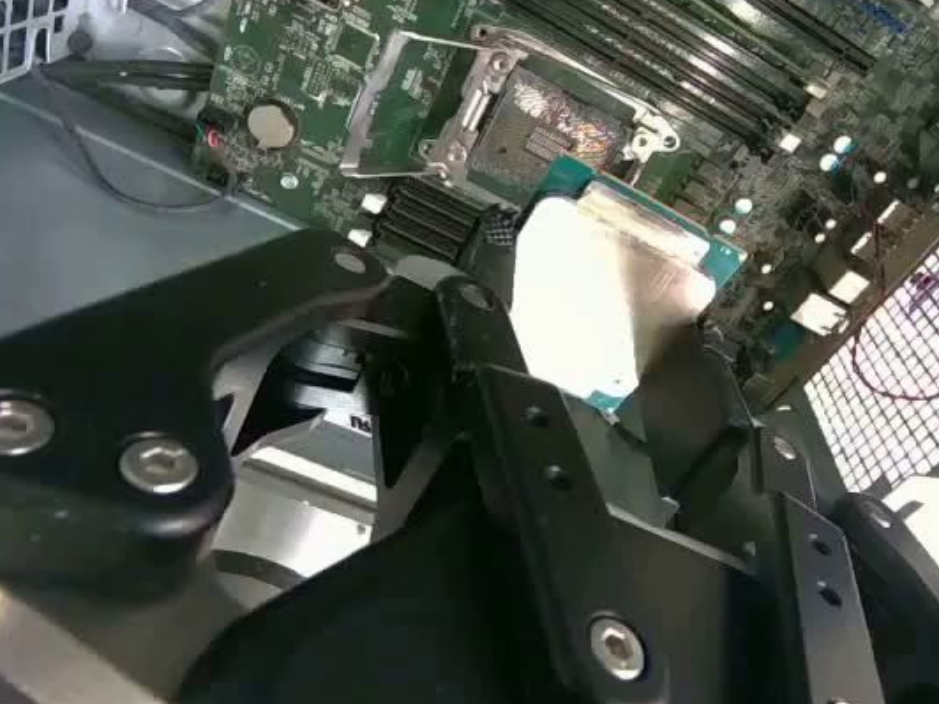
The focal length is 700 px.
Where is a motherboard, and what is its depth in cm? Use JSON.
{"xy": [758, 71], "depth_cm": 29.3}
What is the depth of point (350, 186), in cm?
33.1
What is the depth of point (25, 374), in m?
0.061
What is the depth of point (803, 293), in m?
0.332
